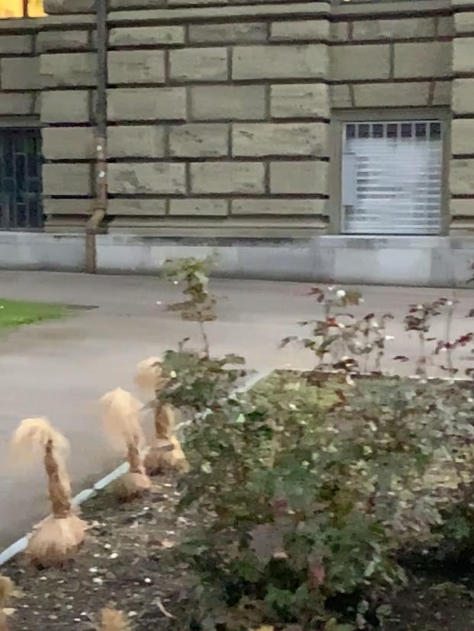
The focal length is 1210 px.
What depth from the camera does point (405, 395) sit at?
343cm

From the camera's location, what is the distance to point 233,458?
3.48 m

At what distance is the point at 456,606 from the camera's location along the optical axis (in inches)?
146

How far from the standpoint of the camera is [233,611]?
3.54 m

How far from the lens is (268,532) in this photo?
3.38 m
